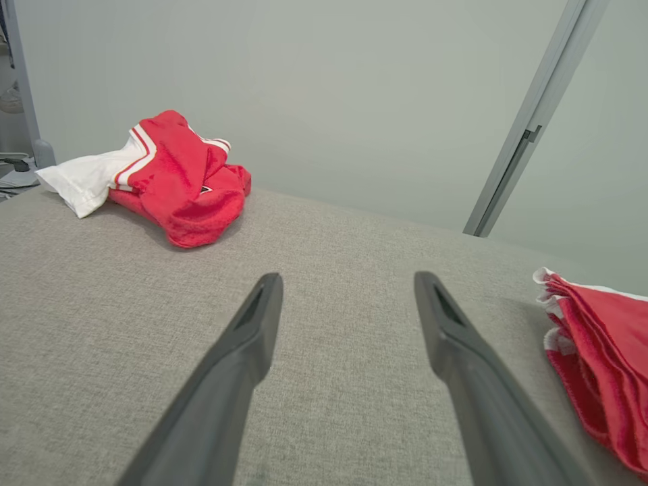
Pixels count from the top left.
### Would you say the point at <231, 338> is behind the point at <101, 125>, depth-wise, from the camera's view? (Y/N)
N

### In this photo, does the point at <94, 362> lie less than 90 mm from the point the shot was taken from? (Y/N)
N

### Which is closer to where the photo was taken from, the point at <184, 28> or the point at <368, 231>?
the point at <368, 231>

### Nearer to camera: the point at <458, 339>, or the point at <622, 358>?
the point at <458, 339>

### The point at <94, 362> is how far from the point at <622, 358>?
307 mm

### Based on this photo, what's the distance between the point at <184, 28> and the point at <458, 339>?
713 mm

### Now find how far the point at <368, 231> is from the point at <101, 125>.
639 mm

